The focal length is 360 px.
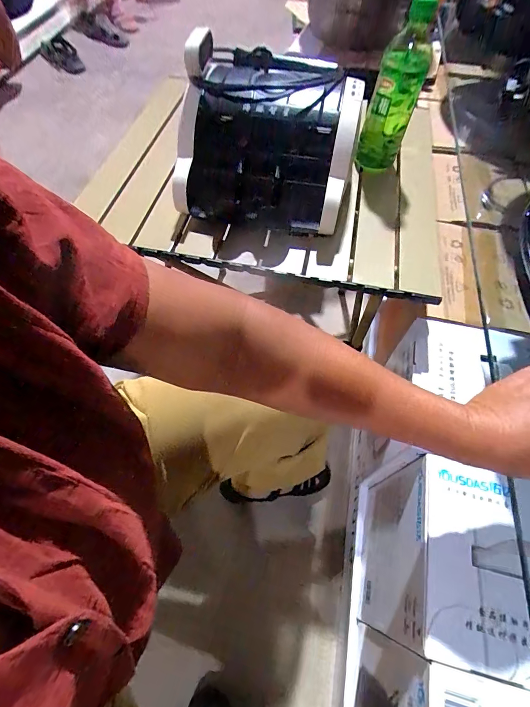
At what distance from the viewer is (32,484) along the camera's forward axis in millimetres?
190

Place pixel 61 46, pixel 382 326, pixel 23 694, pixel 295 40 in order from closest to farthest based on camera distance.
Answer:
pixel 23 694 → pixel 382 326 → pixel 295 40 → pixel 61 46

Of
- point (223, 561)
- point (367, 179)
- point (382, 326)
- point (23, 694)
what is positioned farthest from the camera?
point (382, 326)

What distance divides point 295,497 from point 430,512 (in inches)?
16.35

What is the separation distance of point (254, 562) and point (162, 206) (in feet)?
2.247

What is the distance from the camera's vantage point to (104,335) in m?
0.222

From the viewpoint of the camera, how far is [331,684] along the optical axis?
1.988 feet

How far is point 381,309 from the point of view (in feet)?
2.638

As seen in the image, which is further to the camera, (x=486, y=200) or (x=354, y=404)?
(x=486, y=200)

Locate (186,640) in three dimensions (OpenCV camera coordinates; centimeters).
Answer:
(-14.5, 53.3, 66.3)

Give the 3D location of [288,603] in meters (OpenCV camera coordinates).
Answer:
(0.046, 0.485, 0.692)

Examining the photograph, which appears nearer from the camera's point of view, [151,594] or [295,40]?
[151,594]

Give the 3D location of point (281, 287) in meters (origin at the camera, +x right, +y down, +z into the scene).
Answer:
(0.022, -0.090, 0.486)

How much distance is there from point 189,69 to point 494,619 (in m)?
0.709

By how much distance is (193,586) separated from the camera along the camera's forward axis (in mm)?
706

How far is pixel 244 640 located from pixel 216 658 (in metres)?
0.056

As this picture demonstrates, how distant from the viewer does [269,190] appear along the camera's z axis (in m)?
0.493

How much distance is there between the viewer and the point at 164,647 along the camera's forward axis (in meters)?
0.653

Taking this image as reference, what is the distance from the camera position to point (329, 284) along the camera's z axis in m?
0.465

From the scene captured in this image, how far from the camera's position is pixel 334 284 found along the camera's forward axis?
468mm

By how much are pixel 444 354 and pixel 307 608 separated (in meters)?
0.545

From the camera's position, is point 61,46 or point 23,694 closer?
point 23,694

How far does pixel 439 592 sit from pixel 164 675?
0.559 metres
